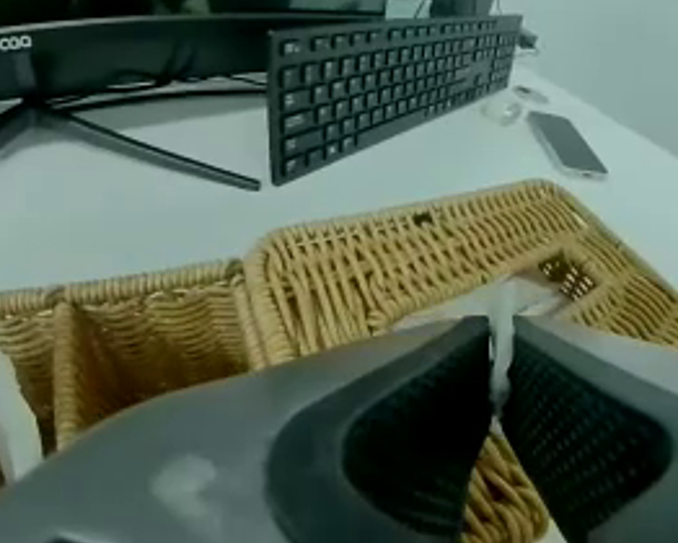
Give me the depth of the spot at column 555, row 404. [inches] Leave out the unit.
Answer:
3.4
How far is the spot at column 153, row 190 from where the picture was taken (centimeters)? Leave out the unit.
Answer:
31.1
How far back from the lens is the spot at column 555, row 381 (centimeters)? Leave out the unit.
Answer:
8.5
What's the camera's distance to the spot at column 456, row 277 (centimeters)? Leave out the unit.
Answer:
16.1
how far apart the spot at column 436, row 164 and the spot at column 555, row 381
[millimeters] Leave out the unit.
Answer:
329
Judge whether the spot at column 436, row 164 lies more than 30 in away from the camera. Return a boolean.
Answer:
false
